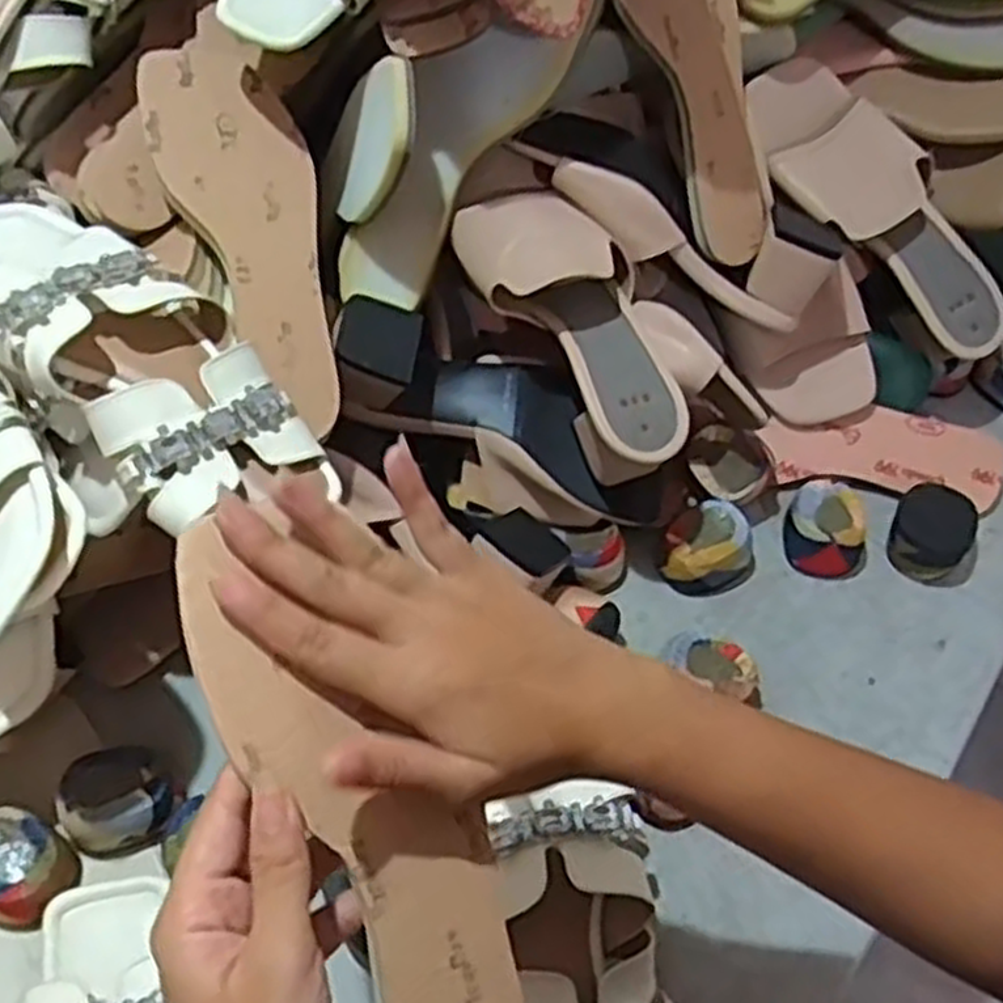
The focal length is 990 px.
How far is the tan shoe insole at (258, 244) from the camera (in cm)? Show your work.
Edge pixels: (150, 51), (335, 423)
Real span ≈ 23.6 cm
Span in the image = sqrt((335 - 150)^2 + (423 - 51)^2) = 415 px
Depth = focal length * real span / span in the image = 990 * 23.6 / 415 = 56.3 cm
